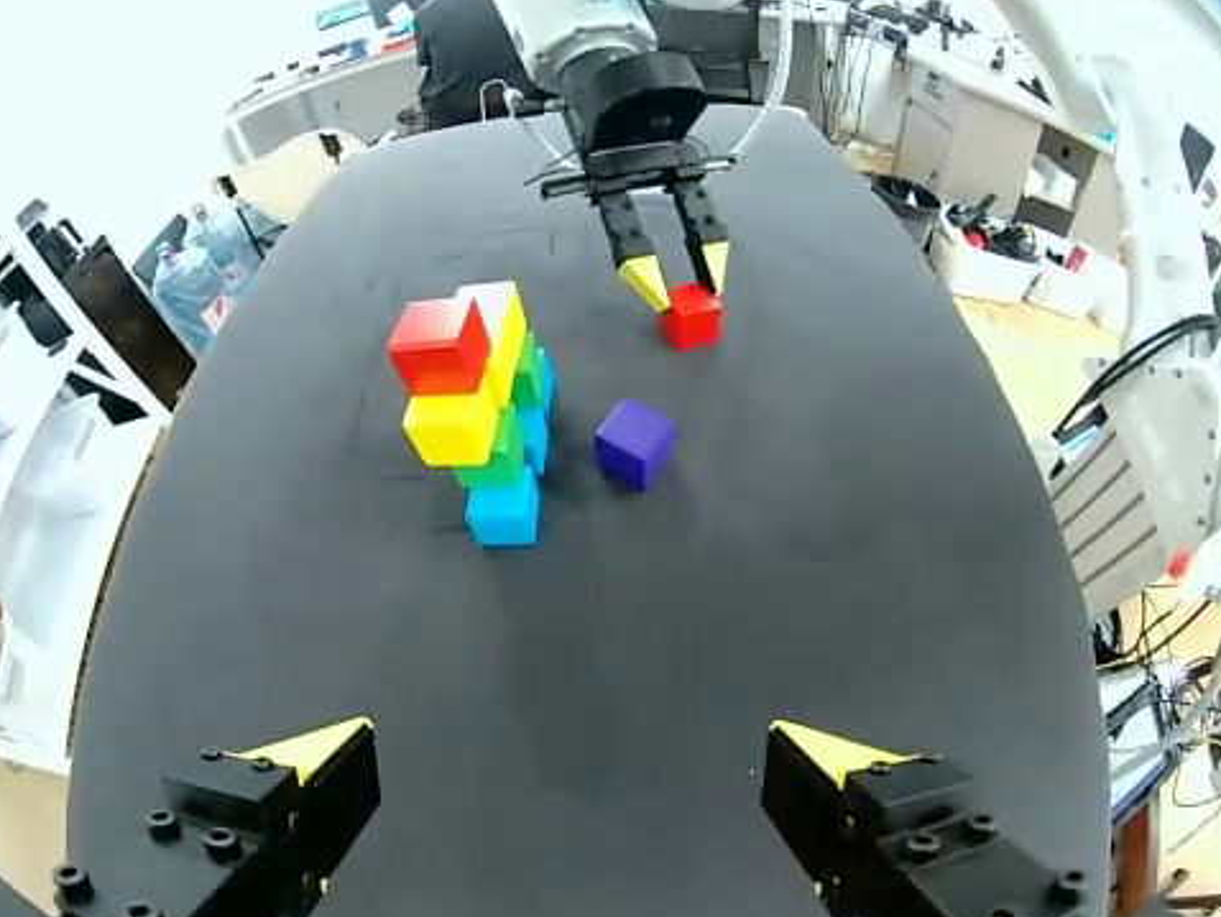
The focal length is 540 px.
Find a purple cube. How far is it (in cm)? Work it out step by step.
Position in the image: (637, 432)
Endpoints: (615, 479), (651, 408)
Size in pixels = sqrt((651 - 615)**2 + (479 - 408)**2) = 80 px
Actual size ~ 4.2 cm
Depth = focal length * actual size / size in pixels = 540 * 4.2 / 80 = 28.4 cm
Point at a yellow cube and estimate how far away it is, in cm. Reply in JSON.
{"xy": [450, 430], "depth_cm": 21.2}
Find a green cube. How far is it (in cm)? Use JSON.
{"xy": [501, 471], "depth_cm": 25.0}
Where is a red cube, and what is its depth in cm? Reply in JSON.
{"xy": [438, 341], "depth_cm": 19.2}
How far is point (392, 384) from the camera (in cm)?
35.3
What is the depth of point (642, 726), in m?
0.230
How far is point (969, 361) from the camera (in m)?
0.306
